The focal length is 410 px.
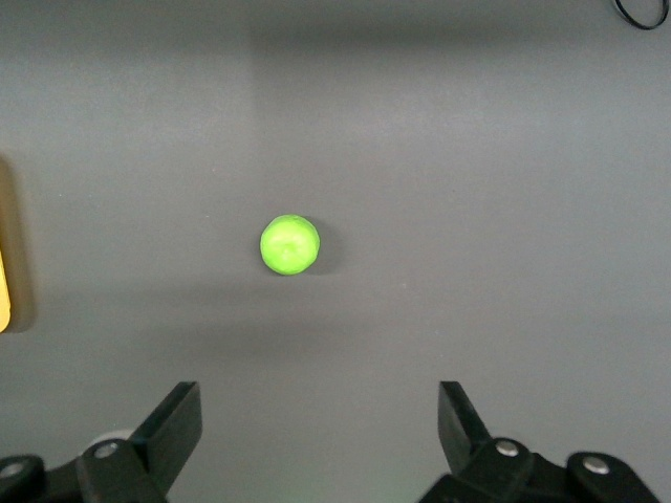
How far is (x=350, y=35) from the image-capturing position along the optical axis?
510mm

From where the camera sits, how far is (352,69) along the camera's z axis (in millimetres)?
518

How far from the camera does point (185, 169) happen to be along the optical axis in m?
0.55

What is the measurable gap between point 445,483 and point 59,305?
0.67 m

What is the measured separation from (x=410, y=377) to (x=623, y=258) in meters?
0.34

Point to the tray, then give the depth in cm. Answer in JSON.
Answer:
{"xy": [3, 284], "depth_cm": 56.5}

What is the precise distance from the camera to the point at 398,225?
0.56 meters

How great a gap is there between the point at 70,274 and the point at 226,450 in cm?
35.7

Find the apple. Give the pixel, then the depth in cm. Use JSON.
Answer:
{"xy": [288, 244], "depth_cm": 50.0}

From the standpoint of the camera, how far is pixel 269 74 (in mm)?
521

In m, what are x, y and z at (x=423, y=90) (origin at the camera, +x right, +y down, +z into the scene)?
(0.109, -0.210, 0.522)

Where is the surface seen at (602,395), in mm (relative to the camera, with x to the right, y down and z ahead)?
(400, 216, 608)

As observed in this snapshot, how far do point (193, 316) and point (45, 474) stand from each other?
512mm

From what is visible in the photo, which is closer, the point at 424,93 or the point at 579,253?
the point at 424,93

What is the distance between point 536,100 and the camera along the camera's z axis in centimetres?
52.2

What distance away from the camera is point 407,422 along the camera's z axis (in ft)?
2.05

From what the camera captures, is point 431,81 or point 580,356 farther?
point 580,356

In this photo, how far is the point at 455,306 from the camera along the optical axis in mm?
583
